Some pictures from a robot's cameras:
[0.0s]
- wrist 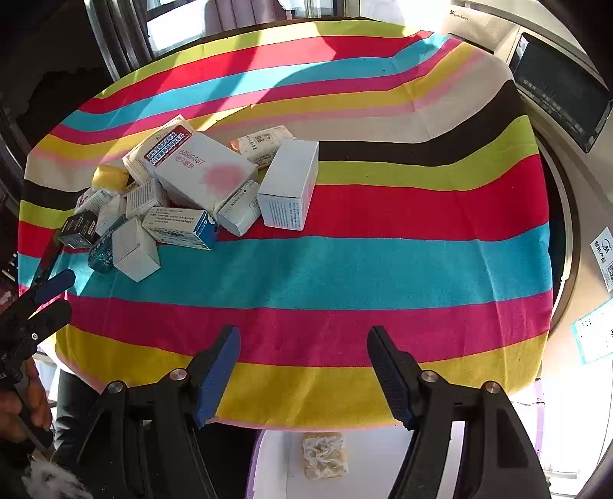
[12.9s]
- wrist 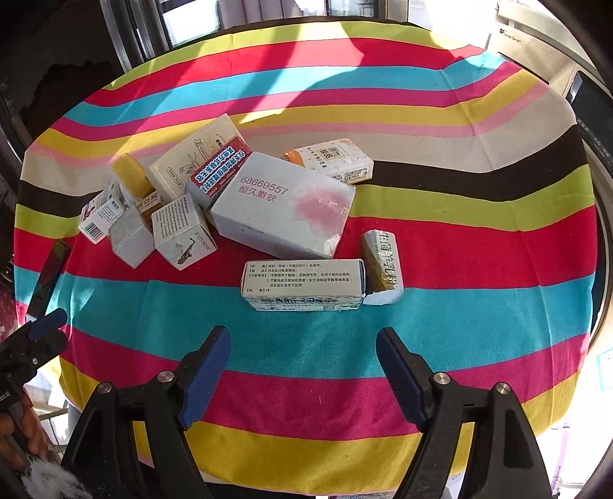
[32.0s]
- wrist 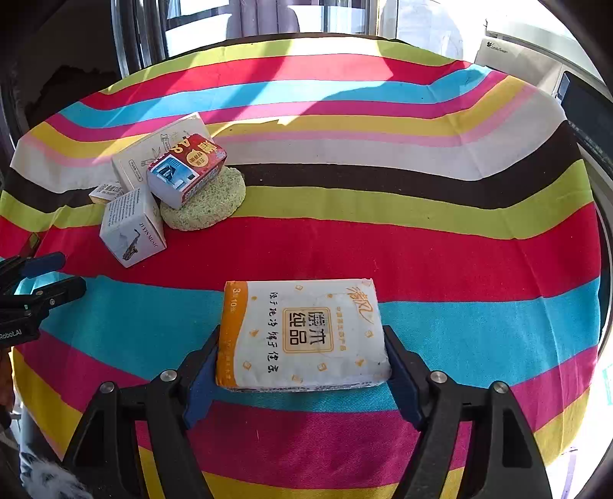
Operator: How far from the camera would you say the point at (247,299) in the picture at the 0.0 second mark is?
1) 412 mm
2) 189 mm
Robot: 2) 189 mm
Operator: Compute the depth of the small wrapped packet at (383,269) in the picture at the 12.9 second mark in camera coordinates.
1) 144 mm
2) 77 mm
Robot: 1) 144 mm
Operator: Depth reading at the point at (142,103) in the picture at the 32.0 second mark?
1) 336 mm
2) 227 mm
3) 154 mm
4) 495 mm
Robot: 1) 336 mm
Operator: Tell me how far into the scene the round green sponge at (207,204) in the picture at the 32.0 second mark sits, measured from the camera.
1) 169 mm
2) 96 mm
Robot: 1) 169 mm
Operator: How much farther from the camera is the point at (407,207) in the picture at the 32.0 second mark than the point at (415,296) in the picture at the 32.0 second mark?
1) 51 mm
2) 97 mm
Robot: 1) 51 mm
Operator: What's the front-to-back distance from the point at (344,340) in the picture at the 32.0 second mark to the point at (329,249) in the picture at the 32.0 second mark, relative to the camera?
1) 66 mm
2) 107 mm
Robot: 1) 66 mm
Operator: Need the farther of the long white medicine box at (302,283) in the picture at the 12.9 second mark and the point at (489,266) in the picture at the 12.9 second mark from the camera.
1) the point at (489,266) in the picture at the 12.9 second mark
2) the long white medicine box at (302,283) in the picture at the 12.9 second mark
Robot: 1) the point at (489,266) in the picture at the 12.9 second mark
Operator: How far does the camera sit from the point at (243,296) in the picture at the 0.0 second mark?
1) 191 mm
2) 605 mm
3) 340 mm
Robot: 1) 191 mm
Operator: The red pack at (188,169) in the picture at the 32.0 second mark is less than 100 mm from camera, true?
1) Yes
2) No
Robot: 2) No
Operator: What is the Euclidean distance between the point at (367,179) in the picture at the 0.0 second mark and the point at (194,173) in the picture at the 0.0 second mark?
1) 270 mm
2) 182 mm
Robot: 2) 182 mm
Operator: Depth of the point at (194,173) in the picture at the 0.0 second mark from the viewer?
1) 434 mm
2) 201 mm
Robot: 2) 201 mm
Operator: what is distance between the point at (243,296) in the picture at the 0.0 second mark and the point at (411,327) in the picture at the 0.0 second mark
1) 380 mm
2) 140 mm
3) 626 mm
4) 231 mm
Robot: 2) 140 mm
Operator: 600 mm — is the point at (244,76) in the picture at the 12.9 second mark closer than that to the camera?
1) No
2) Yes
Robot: 2) Yes
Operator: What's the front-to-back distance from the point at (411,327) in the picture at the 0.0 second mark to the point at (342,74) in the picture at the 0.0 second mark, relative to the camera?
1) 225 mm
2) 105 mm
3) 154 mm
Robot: 3) 154 mm
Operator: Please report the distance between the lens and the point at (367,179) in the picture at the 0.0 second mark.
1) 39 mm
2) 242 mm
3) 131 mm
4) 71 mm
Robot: 2) 242 mm
